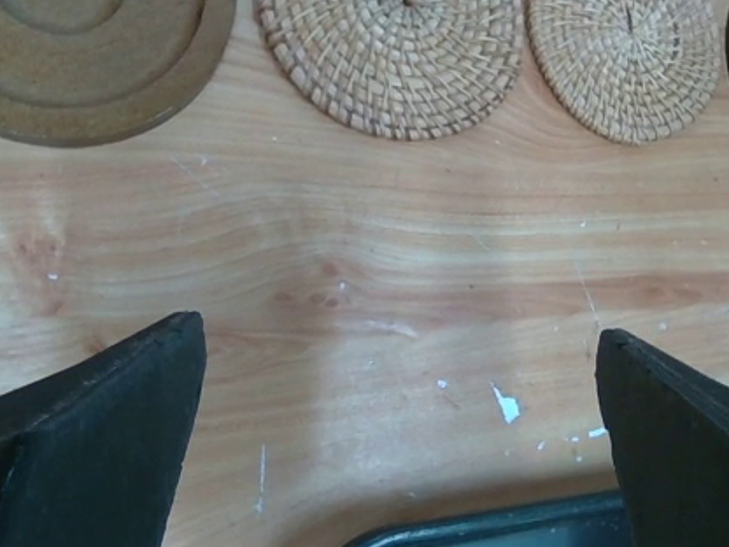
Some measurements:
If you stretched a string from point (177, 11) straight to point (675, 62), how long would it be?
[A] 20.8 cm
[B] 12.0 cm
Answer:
A
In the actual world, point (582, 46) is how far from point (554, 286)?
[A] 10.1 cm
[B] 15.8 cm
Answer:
A
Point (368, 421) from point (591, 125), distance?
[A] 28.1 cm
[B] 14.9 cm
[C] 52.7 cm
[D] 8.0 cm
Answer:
B
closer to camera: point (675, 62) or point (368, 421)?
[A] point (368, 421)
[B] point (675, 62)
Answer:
A
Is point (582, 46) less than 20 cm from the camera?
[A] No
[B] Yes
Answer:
A
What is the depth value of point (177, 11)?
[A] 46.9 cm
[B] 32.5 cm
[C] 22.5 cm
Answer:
C
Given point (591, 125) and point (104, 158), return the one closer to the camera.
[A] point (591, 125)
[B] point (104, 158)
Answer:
B
